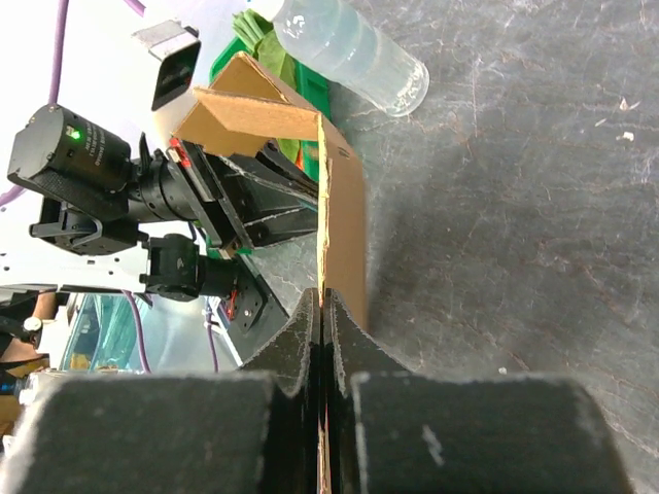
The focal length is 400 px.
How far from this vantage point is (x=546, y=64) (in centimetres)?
34.5

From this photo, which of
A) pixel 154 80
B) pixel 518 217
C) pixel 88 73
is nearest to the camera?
pixel 154 80

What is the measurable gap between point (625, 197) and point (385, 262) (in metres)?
0.221

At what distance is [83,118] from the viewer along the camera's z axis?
275 mm

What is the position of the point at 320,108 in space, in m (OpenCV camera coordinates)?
(-0.009, -0.185, 0.534)

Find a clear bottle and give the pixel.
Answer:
[350,53]

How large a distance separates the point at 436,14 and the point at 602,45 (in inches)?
7.43

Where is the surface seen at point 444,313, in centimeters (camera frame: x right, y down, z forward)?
(11.0, 6.2, 37.8)

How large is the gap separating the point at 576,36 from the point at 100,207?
0.407 metres

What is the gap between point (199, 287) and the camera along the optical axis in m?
0.587

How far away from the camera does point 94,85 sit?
2.161ft

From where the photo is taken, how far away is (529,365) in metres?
0.317

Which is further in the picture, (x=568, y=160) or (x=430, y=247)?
(x=430, y=247)

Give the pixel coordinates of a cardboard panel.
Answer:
[342, 226]

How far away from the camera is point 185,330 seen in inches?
29.91

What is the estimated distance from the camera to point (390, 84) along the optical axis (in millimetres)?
405

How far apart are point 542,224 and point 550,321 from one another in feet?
0.256

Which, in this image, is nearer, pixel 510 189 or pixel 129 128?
pixel 510 189

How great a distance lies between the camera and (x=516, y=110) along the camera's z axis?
0.358 m
